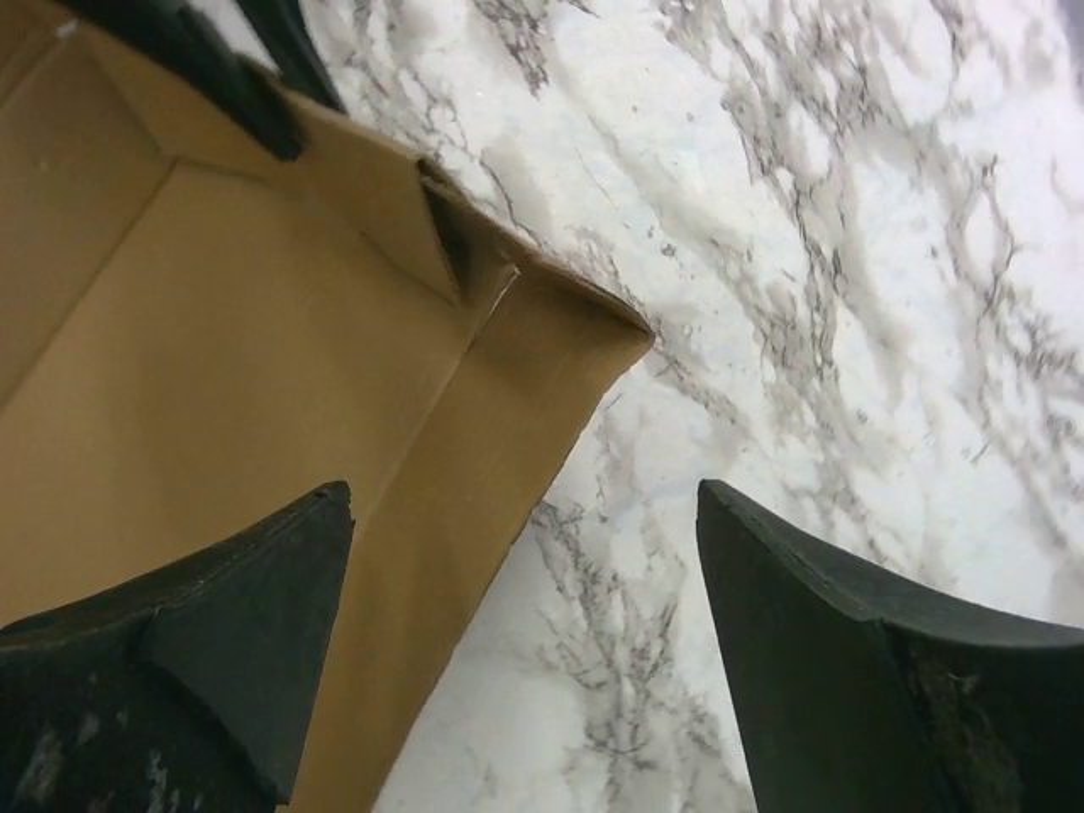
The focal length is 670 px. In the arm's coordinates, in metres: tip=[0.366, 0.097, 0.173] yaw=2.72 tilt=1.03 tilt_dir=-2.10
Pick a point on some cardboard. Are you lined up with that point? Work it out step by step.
Cardboard: at (239, 329)
Spot straight below the gripper: (498, 502)
Gap right in the picture ≈ -0.096 m
Gap up in the picture ≈ 0.069 m
Picture right, in the arm's axes = (cos(yaw), sin(yaw)) = (cos(2.72), sin(2.72)) = (-0.912, 0.409)
Picture up, in the arm's axes = (-sin(yaw), cos(yaw)) = (-0.409, -0.912)
Move = gap right · picture right + gap up · picture up = -0.096 · (-0.912, 0.409) + 0.069 · (-0.409, -0.912) = (0.059, -0.102) m
New position = tip + move = (0.366, 0.097) + (0.059, -0.102) = (0.425, -0.005) m
Distance to move = √(0.059² + (-0.102)²) = 0.118 m
Lined up (within 0.02 m)? 0.118 ≥ 0.02, so no
